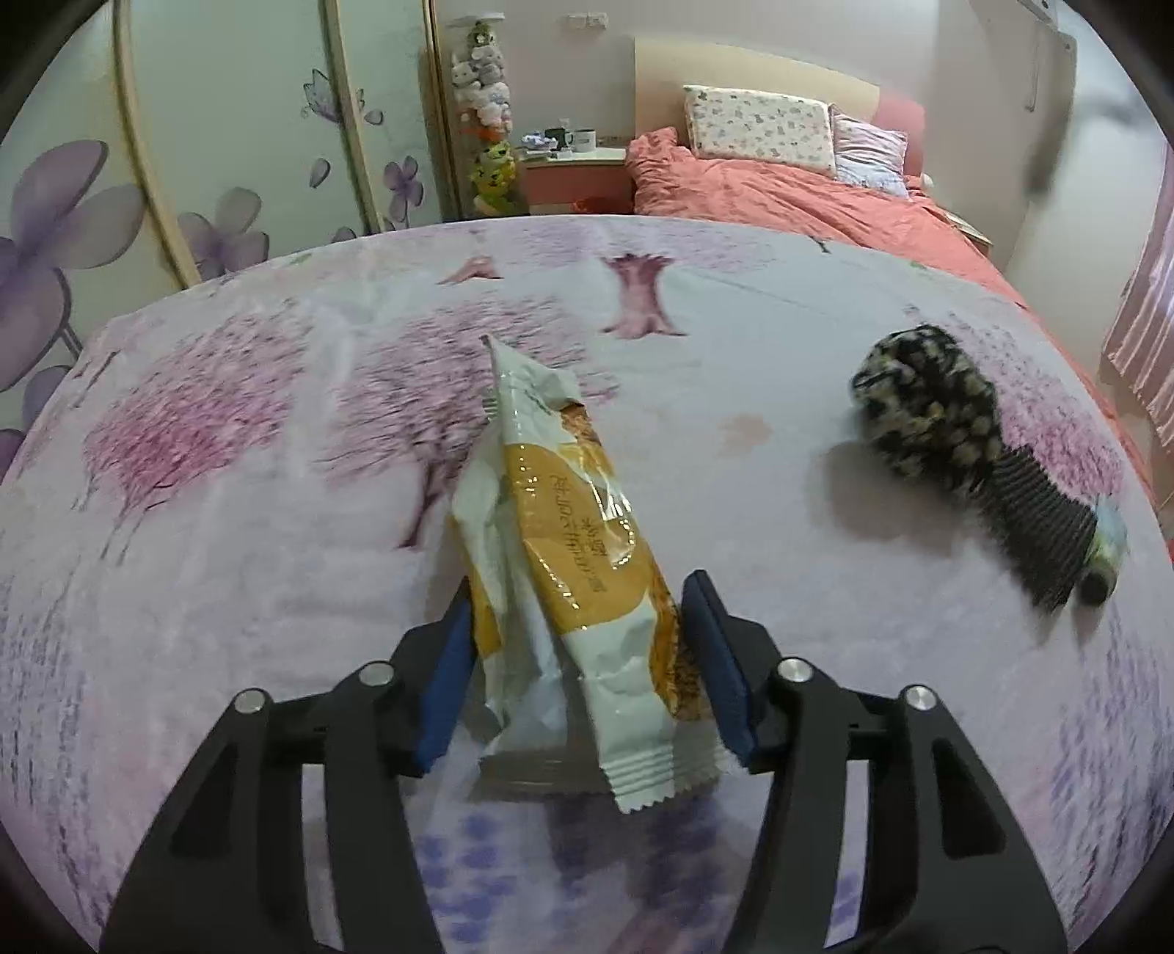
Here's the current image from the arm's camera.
<question>Hey, the place where the floral cloth at column 226, row 498 is: how would the yellow wrapper at column 564, row 544 have to move to get there, in the camera's left/right, up/down and forward/back?
A: 15 centimetres left, then 1 centimetre up, then 4 centimetres forward
B: 15 centimetres right, then 1 centimetre up, then 4 centimetres forward</question>
<answer>A</answer>
<question>Suppose the fingers open to 2.7 centimetres. Is the yellow wrapper too wide to slip between them?
A: No
B: Yes</question>
<answer>B</answer>
